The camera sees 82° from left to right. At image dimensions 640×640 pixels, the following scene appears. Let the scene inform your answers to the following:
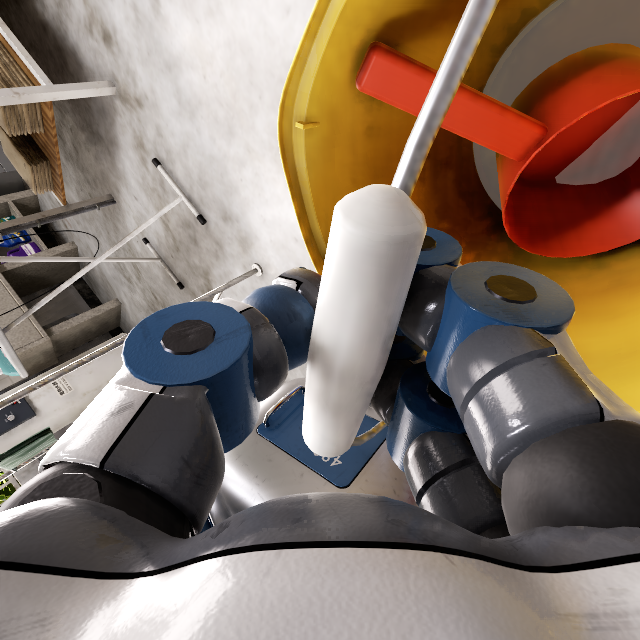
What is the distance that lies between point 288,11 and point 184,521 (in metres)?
1.230

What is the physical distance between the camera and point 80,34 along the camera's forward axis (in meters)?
1.621

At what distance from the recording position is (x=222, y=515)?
0.543 meters

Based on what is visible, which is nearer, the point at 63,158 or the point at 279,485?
the point at 279,485

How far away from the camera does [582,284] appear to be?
311 mm

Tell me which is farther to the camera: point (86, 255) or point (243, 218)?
point (86, 255)

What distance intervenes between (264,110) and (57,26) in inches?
54.17

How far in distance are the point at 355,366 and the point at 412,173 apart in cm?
4.2

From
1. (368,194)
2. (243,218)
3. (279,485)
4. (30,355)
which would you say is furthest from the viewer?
(30,355)

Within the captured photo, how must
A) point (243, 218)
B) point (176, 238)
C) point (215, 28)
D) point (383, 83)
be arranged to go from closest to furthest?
point (383, 83)
point (215, 28)
point (243, 218)
point (176, 238)

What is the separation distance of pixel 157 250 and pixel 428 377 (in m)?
2.352

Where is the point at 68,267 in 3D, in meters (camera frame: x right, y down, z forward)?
(-2.301, -0.480, 3.355)

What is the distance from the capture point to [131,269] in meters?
2.618

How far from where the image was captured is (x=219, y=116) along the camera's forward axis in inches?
51.48

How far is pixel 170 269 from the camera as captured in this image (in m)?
2.181

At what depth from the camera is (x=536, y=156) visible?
13.42 inches

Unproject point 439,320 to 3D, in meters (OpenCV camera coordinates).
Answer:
(0.025, 0.000, 0.077)

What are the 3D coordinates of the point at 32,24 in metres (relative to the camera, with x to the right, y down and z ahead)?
(-1.452, -1.493, 1.852)

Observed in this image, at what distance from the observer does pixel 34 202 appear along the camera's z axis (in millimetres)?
3281

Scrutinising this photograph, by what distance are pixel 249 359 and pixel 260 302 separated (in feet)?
0.060

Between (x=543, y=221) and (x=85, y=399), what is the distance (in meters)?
3.300

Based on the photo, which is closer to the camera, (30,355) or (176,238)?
(176,238)

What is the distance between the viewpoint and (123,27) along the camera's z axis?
1.412 meters
